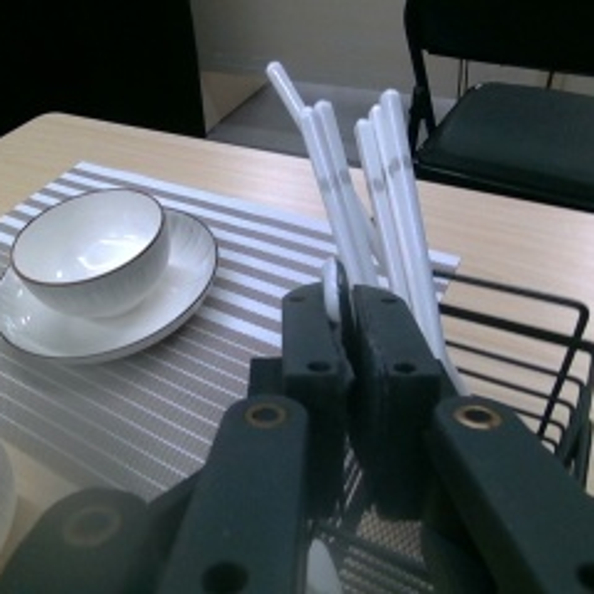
What's the camera depth reading for the bowl @ (x=90, y=251) (meters)? Round it. Number only.
0.44

distance the bowl @ (x=90, y=251) and the small white dish @ (x=70, y=340)
Answer in meters. Round it. Number only.
0.07

Looking at the bowl @ (x=90, y=251), how wide is it (meters)? Round it. Number only.
0.12

Tell me how far into the scene the small white dish @ (x=70, y=340) sits, measured from the camera. Answer in meters. Round it. Number only.
0.42

